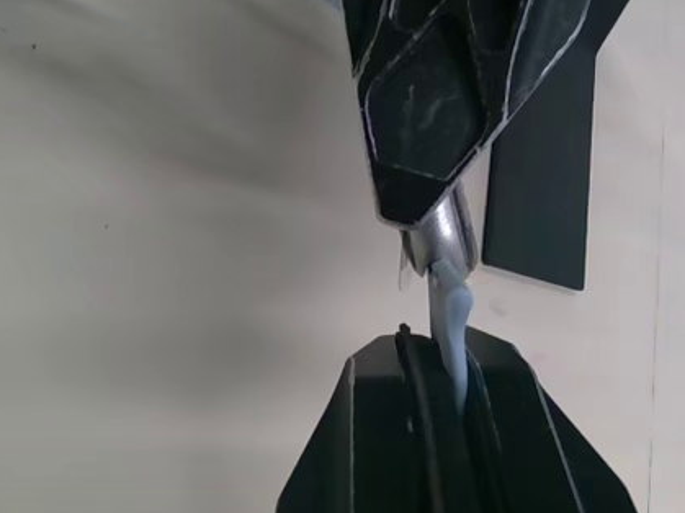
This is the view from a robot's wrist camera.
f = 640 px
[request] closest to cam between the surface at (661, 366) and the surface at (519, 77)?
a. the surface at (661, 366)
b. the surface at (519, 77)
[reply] b
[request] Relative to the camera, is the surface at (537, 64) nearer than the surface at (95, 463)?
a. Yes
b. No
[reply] a
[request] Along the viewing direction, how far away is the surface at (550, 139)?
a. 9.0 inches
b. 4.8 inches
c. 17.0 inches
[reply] a
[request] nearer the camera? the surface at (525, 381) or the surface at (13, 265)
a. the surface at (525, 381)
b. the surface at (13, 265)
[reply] a
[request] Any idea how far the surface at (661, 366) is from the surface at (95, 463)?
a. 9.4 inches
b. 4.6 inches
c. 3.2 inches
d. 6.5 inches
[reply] a
